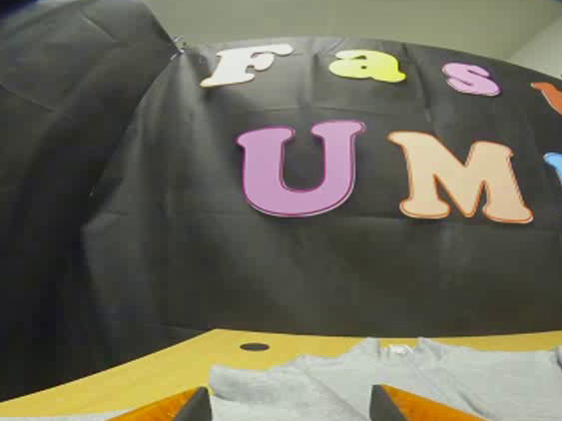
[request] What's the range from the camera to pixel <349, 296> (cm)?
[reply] Approximately 63.4 cm.
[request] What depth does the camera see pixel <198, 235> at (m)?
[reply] Approximately 0.713 m.
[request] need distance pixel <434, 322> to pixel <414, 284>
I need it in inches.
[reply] Approximately 4.5 in.
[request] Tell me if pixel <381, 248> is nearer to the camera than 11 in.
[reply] No.
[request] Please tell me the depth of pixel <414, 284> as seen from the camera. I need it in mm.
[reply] Approximately 635 mm.
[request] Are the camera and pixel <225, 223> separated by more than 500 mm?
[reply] Yes.
